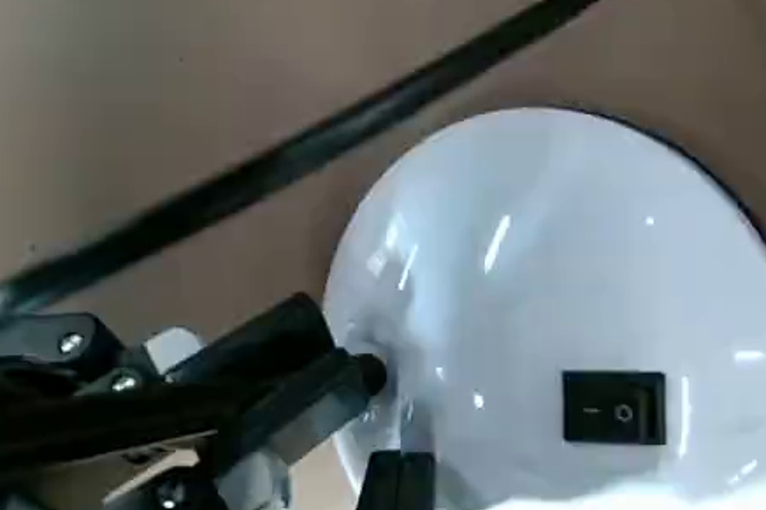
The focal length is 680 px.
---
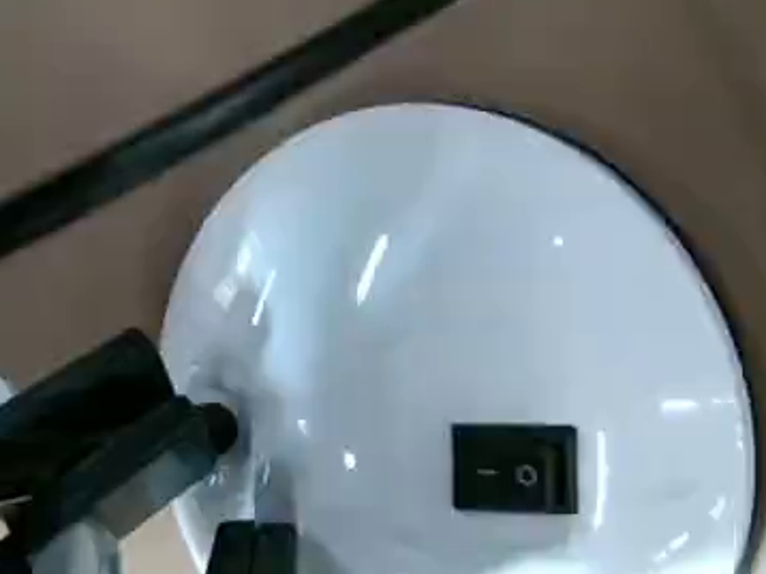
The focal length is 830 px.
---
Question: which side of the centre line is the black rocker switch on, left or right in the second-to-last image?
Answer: right

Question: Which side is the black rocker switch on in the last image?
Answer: right

